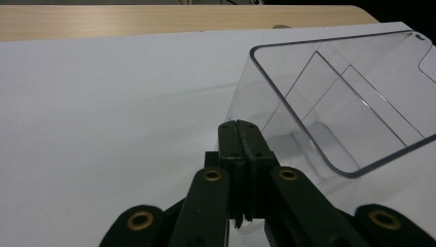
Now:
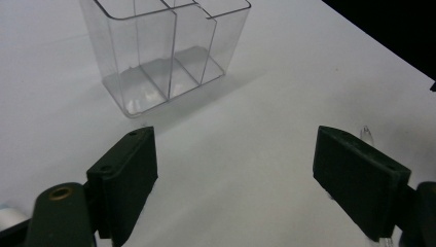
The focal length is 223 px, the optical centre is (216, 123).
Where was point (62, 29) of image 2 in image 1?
[170, 79]
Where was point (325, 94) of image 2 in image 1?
out of view
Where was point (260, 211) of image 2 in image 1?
out of view
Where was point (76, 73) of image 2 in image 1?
[180, 144]
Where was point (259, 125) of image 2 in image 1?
out of view
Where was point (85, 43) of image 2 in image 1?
[193, 102]
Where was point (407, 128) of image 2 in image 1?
out of view
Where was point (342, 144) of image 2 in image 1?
on the gripper
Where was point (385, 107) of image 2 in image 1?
out of view
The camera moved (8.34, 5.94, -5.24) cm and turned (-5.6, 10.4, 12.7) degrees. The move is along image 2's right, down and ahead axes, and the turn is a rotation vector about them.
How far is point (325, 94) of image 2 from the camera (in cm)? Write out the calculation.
Same point in image 1: out of view, so can't triangulate
Depth by eye ~ 29.2 cm
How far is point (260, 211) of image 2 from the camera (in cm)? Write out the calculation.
Same point in image 1: out of view, so can't triangulate
Depth by eye ~ 18.8 cm
